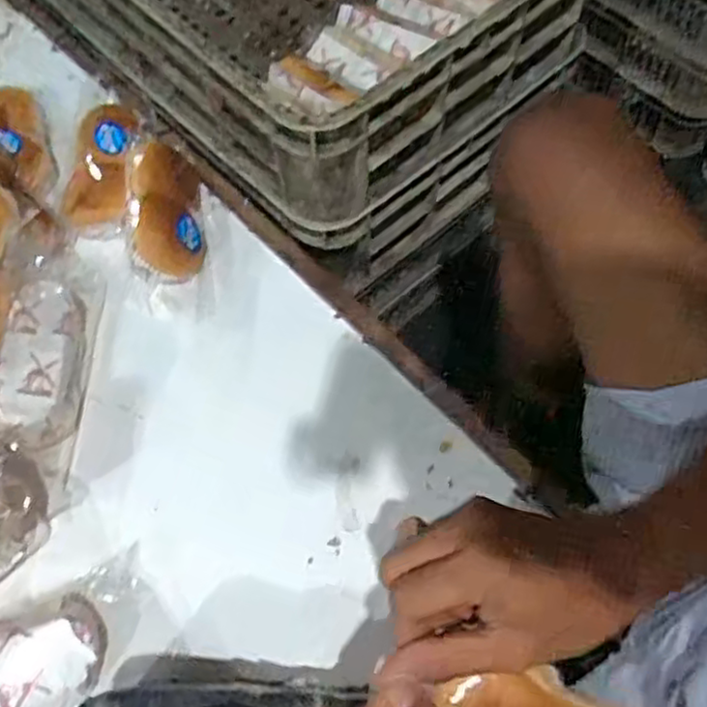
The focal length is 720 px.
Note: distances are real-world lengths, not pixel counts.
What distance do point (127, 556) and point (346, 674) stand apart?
19.8 centimetres

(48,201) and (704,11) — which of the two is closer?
(48,201)

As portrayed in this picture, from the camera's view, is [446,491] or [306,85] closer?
[446,491]

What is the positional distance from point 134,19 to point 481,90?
1.093 feet

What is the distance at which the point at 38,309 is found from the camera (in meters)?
0.628

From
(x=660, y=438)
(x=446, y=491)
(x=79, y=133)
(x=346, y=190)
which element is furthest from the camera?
(x=79, y=133)

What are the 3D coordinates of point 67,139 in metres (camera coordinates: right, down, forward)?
(-0.303, -0.226, 0.765)

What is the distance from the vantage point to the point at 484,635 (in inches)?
13.33

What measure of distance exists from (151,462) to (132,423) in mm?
43

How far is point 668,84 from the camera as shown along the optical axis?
1032 mm

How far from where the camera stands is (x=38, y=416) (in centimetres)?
58.9

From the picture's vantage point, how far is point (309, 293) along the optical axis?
0.685 m

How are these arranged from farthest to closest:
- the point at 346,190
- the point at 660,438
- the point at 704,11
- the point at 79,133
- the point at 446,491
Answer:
the point at 704,11, the point at 79,133, the point at 346,190, the point at 446,491, the point at 660,438

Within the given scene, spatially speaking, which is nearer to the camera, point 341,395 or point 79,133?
point 341,395

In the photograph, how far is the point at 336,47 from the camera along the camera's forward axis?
2.304 feet

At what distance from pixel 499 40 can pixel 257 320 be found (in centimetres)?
33.3

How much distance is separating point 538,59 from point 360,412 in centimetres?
40.9

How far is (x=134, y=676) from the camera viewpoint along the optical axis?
53.5 cm

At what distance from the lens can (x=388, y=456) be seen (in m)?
0.615

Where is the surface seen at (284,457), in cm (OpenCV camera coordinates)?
(-5.9, 9.0, 62.0)

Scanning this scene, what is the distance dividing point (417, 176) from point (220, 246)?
0.205 metres

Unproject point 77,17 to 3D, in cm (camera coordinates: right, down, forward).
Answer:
(-30.8, -37.5, 81.1)

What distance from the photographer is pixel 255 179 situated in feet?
2.322
